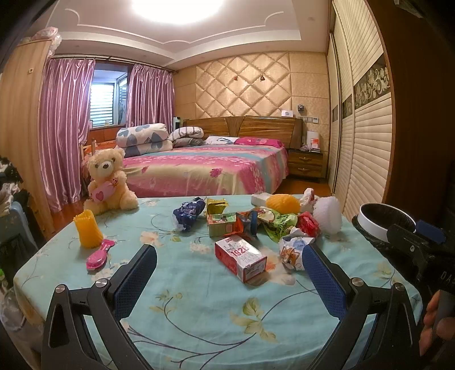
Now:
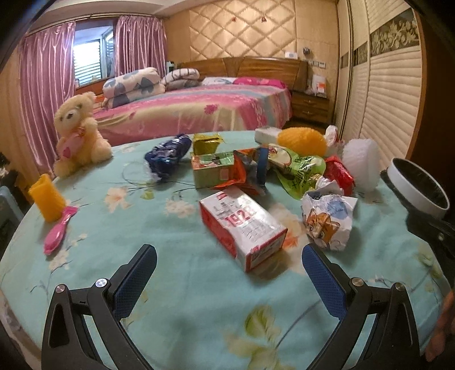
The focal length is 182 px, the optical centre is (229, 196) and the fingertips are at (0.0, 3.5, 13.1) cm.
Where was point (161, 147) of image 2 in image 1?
[185, 206]
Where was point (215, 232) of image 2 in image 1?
[224, 262]
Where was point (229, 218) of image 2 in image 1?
[233, 252]
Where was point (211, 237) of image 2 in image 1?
[222, 264]
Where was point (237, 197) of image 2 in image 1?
[238, 240]
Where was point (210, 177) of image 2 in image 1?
[220, 230]
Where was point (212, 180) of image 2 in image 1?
[221, 231]
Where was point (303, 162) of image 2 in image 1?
[282, 218]
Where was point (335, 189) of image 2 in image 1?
[300, 234]
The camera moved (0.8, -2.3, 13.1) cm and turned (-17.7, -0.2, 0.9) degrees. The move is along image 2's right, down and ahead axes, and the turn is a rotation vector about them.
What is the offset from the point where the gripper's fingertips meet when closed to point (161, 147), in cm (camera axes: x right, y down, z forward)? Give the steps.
Match in image 1: (185, 206)
Lens distortion: too large to triangulate
Depth ≈ 27.8 cm
Right of the camera ≈ -11.3 cm
Down from the camera ≈ -8.2 cm
From the fingertips = (right, down, depth) - fingertips = (-11.3, -8.2, 27.8) - (0.0, 3.5, 13.1) = (-11.3, -11.7, 14.7) cm
Between the fingers? no
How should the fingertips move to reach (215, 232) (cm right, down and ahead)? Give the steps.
Match in image 1: (224, 262)
Lens distortion: too large to triangulate
Depth ≈ 18.6 cm
Right of the camera = (x - centre x) * depth / focal length = (215 - 229) * 18.6 / 182 = -1.4 cm
Down from the camera = (y - centre y) * depth / focal length = (232 - 196) * 18.6 / 182 = 3.7 cm
From the fingertips = (right, down, depth) - fingertips = (-1.4, 3.7, 18.6) - (0.0, 3.5, 13.1) = (-1.4, 0.2, 5.5) cm
Between the fingers? no
